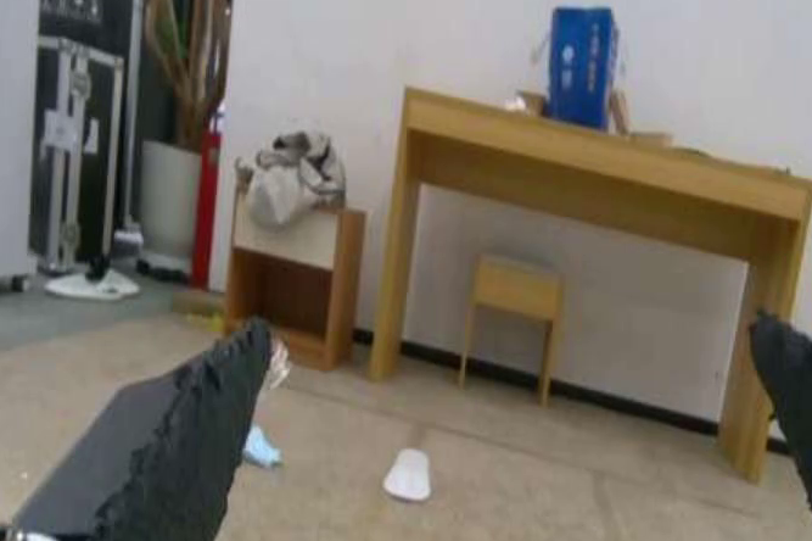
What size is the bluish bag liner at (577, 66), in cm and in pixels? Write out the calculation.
Actual span: about 21.6 cm
Opposite edges: (549, 65), (613, 68)
Span in pixels = sqrt((613 - 549)^2 + (68 - 65)^2) = 64 px
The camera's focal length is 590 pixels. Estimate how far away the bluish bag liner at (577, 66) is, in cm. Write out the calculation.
Distance = focal length * actual span / span in pixels = 590 * 21.6 / 64 = 199.1 cm
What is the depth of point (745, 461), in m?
2.033
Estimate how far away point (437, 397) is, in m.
2.094
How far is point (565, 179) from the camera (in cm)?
225.0
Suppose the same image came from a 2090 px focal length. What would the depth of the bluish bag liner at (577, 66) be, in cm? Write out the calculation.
Distance = focal length * actual span / span in pixels = 2090 * 21.6 / 64 = 705.4 cm
